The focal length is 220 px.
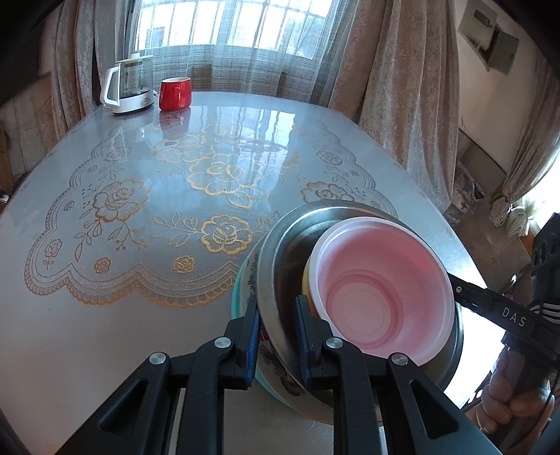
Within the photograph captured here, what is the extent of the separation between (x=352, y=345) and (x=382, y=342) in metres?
0.10

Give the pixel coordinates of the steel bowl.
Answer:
(280,280)

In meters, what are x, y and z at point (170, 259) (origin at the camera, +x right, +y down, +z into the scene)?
(-0.107, 0.015, 0.193)

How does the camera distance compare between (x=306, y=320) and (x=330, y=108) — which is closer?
(x=306, y=320)

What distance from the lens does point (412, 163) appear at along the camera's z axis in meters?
0.92

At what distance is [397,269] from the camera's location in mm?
164

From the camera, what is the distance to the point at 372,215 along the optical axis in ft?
0.61

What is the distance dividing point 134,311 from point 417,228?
431 millimetres

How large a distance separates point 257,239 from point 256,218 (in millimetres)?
32

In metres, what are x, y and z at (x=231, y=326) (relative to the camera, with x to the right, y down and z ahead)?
(-0.022, 0.037, 0.092)

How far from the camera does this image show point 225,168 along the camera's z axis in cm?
30.7

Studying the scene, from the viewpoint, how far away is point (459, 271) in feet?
0.97

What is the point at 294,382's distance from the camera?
10.9cm

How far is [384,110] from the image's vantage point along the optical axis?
2.353 ft

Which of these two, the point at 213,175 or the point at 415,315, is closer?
the point at 415,315

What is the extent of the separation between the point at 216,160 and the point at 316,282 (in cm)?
28.0

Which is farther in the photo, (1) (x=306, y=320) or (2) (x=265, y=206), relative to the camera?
(2) (x=265, y=206)

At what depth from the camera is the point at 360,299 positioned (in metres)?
0.17
